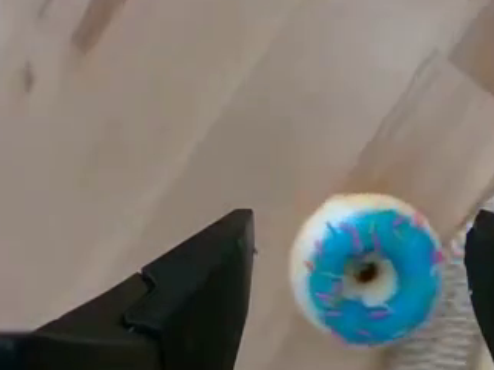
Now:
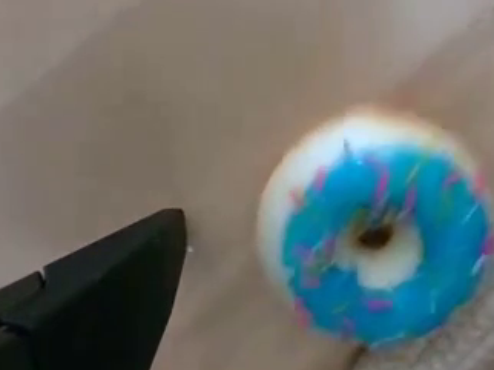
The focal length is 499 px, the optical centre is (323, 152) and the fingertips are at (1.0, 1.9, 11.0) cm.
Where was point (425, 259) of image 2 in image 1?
[400, 278]
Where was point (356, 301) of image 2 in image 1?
[366, 318]
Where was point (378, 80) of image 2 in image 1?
[338, 172]
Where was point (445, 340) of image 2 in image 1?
[439, 329]
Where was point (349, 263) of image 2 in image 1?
[354, 295]
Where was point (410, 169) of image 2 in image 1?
[369, 226]
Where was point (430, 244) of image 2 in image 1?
[399, 268]
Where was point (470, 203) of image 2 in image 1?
[414, 234]
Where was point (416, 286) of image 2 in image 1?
[400, 296]
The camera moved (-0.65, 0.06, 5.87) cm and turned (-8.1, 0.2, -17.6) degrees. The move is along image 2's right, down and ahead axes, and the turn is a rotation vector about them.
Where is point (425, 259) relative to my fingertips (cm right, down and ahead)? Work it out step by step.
Same point in image 1: (400, 278)
Lens distortion: small
Corrected for the turn = (400, 278) rotated by (8.1, -0.2, 17.6) degrees = (366, 223)
Parallax in x = 366 - 425 = -59 px
Pixels from centre = 366 - 323 = 43 px
Depth = (focal length * move right - pixels from centre * move ahead) / parallax = (499 * (-0.65) - 43 * 5.87) / (-59) = (-324.35 - 252.41) / (-59) = -576.76 / (-59) = 9.8 cm
Right of the camera = (x - centre x) * depth / focal length = (425 - 323) * 9.8 / 499 = 2.0 cm
Down from the camera = (y - centre y) * depth / focal length = (259 - 152) * 9.8 / 499 = 2.1 cm
From the fingertips = (right, down, depth) - fingertips = (2.0, 2.1, 9.8) - (1.0, 1.9, 11.0) = (1.0, 0.2, -1.2) cm
Would closing now pinch that exact spot? yes
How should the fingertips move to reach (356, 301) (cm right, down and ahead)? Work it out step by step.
Same point in image 1: (366, 318)
Lens distortion: small
Corrected for the turn = (366, 318) rotated by (8.1, -0.2, 17.6) degrees = (323, 248)
Parallax in y = 248 - 301 = -53 px
Pixels from centre = 248 - 152 = 96 px
Depth = (focal length * move down - pixels from centre * move ahead) / parallax = (499 * 0.06 - 96 * 5.87) / (-53) = (29.94 - 563.52) / (-53) = -533.58 / (-53) = 10.1 cm
Right of the camera = (x - centre x) * depth / focal length = (356 - 323) * 10.1 / 499 = 0.7 cm
Down from the camera = (y - centre y) * depth / focal length = (301 - 152) * 10.1 / 499 = 3.0 cm
From the fingertips = (right, down, depth) - fingertips = (0.7, 3.0, 10.1) - (1.0, 1.9, 11.0) = (-0.3, 1.1, -0.9) cm
Would closing now pinch that exact spot? yes
